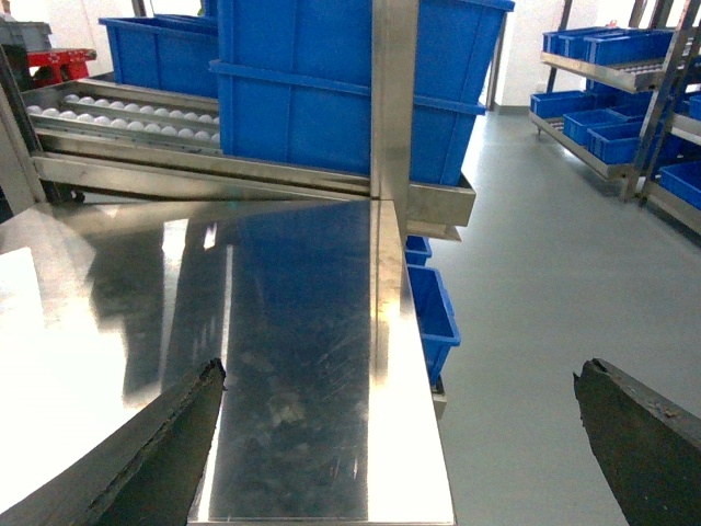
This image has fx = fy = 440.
Camera-to-spot at column 317, row 164 range?
Options: 81.9 centimetres | 156.2 centimetres
81.9 centimetres

If you measured from the camera, would the spot at column 102, row 370 or the spot at column 165, row 113 be closer?
Options: the spot at column 102, row 370 | the spot at column 165, row 113
the spot at column 102, row 370

Which of the spot at column 650, row 444 and the spot at column 12, row 326 is at the front, depth-wise?
Options: the spot at column 12, row 326 | the spot at column 650, row 444
the spot at column 650, row 444

